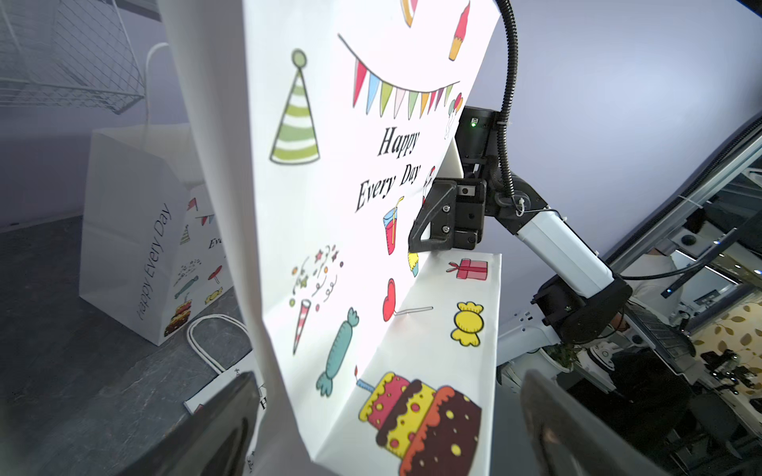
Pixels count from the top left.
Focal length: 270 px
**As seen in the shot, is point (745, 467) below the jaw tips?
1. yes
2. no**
1

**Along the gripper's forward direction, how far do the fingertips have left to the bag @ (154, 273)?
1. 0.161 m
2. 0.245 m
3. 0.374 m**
2

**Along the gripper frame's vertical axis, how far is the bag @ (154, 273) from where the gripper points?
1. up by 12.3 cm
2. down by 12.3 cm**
2

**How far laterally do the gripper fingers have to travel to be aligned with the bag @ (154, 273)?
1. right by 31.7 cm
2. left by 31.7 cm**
2

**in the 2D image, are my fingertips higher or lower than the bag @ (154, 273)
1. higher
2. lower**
2

